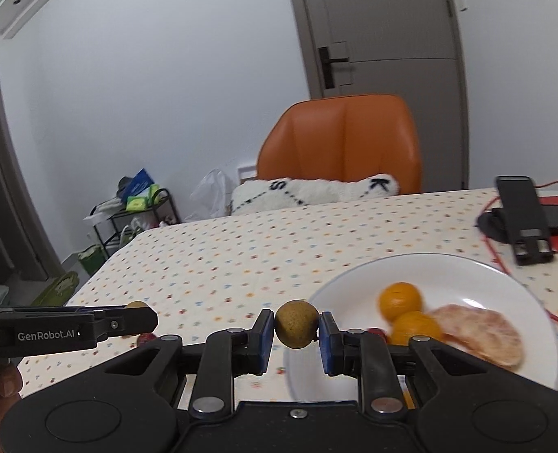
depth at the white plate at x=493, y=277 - 213 mm
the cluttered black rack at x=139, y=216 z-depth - 1805 mm
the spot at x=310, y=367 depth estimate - 202 mm
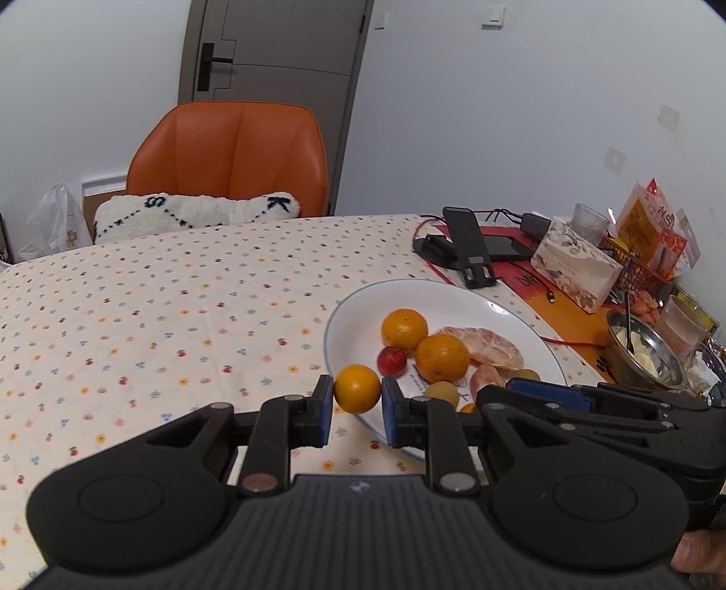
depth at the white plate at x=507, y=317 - 313 mm
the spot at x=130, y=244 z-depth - 369 mm
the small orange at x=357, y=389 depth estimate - 146 mm
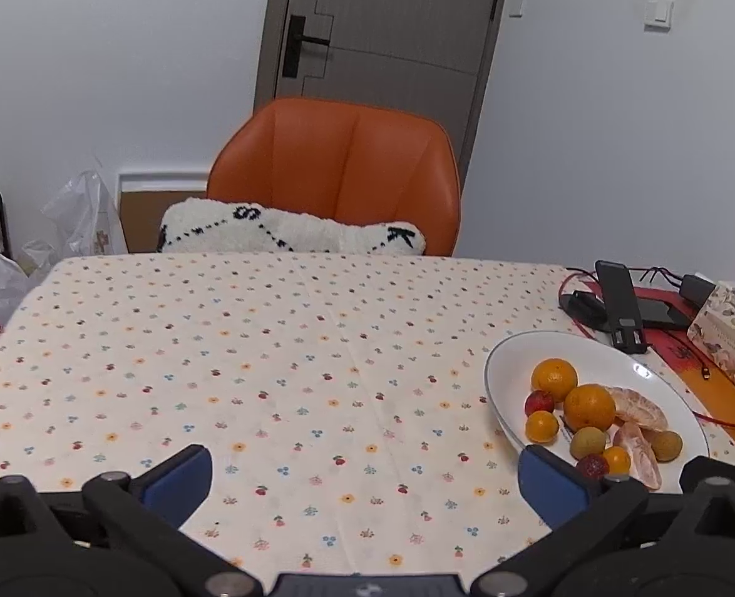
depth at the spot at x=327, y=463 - 287 mm
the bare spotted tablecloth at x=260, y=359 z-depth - 372 mm
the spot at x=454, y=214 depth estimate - 791 mm
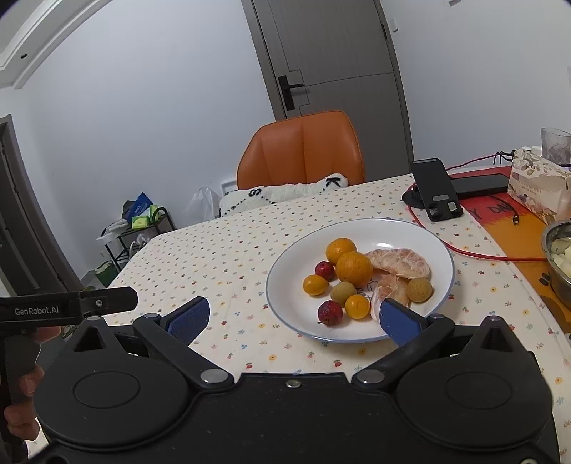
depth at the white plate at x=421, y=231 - 301 mm
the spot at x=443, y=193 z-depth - 386 mm
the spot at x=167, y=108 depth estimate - 1569 mm
